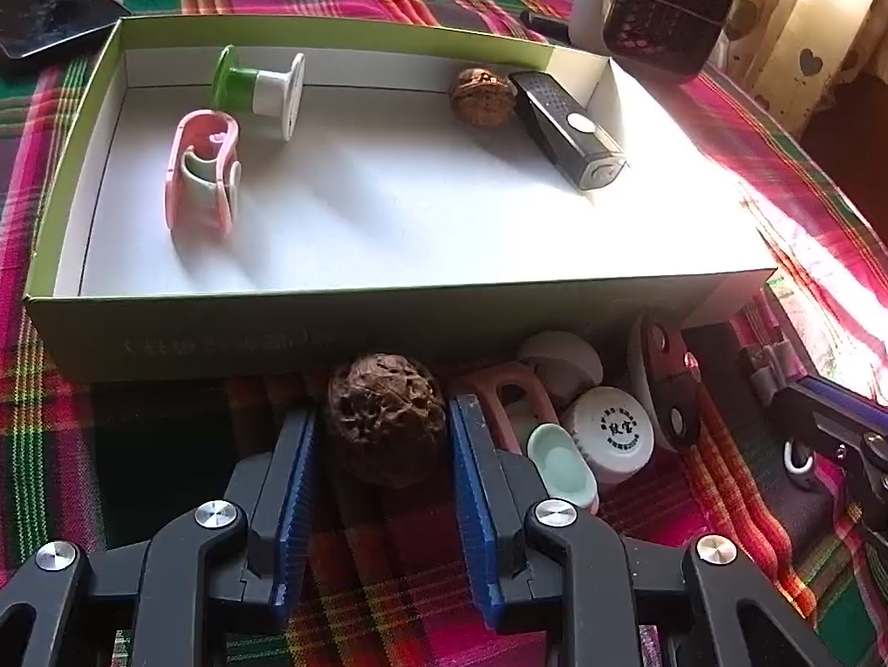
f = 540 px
If someone behind the camera can't find the black gadget, should I say check to the right or left of the green-and-white spool?
(a) right
(b) left
Answer: (a) right
From the point of view of a person staring straight into this camera, is the green-and-white spool toward their left or right?
(a) right
(b) left
Answer: (a) right
If a vertical line is drawn on the image halfway between the black gadget and the brown walnut, is the brown walnut to its left or right?
(a) right
(b) left
Answer: (b) left
For which would a laser rangefinder at the camera measure a longer light flight time: the brown walnut or the green-and-white spool?
(a) the brown walnut
(b) the green-and-white spool
Answer: (b) the green-and-white spool
Would someone who claims the pink clip lies left of the image centre be mistaken?
(a) yes
(b) no
Answer: (b) no
Sliding the camera sideways to centre the pink clip, which way should it move, left or right?
(a) left
(b) right
Answer: (a) left
